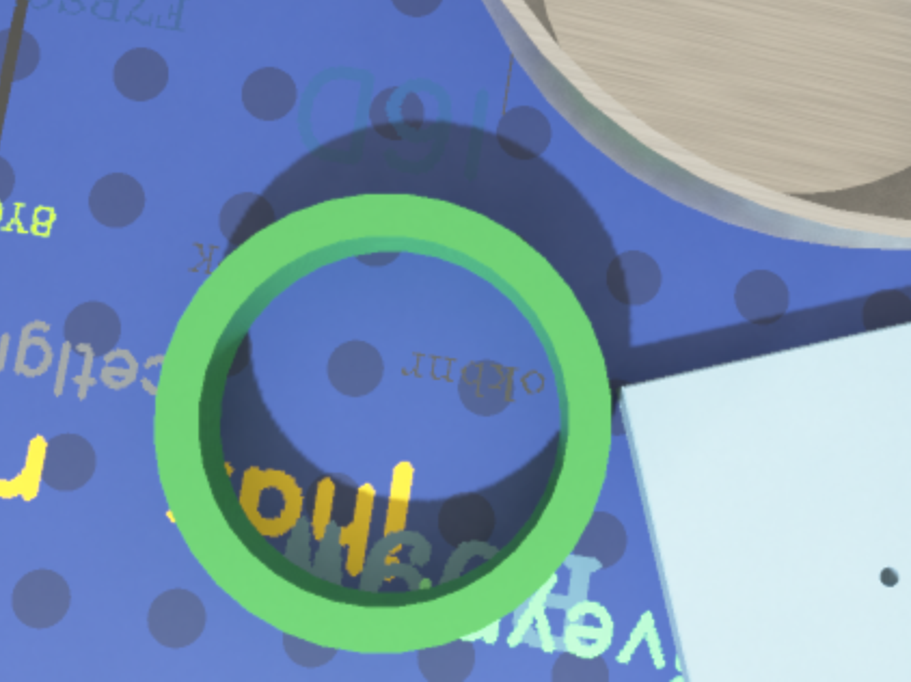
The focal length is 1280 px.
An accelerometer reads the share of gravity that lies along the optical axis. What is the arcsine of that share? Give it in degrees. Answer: 86
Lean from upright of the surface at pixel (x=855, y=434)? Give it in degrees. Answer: 90
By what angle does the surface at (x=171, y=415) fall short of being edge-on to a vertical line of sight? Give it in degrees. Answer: 90
